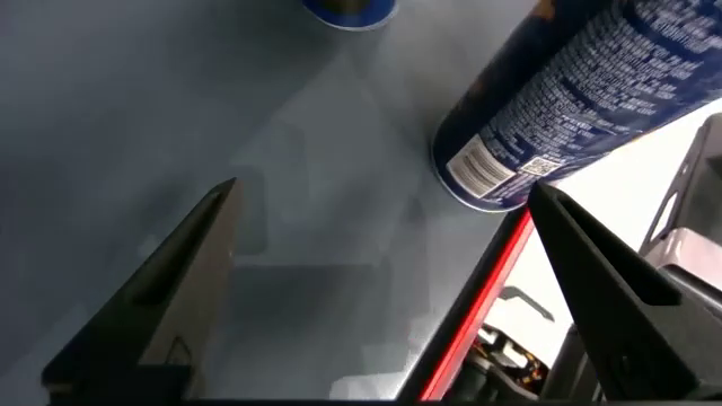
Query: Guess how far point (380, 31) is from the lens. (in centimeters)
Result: I'd say 23.1 centimeters.
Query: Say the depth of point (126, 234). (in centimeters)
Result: I'd estimate 16.9 centimeters.
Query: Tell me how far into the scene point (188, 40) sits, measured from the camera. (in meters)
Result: It's 0.208 meters away.
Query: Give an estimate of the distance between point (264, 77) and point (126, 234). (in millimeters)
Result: Roughly 108 millimeters.
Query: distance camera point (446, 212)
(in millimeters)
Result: 197 millimeters, roughly.
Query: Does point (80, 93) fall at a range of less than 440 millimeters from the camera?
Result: Yes.
